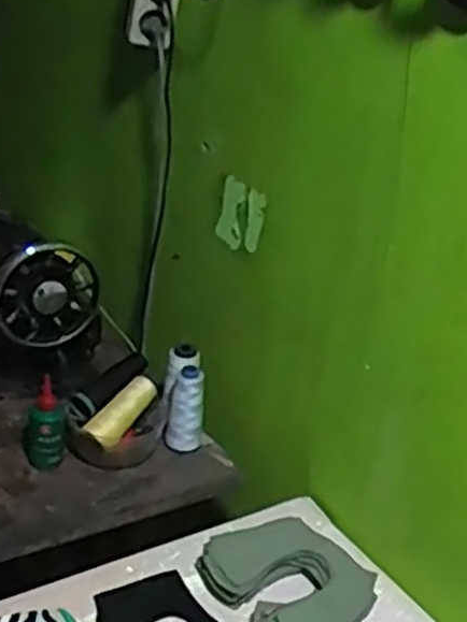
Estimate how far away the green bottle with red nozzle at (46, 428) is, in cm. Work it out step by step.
Edges: (44, 375), (44, 470)
Physical span ≈ 11.5 cm
Span in the image = 470 - 375 = 95 px
Focal length ≈ 820 px
Depth = focal length · physical span / span in the image = 820 · 11.5 / 95 = 99.3 cm
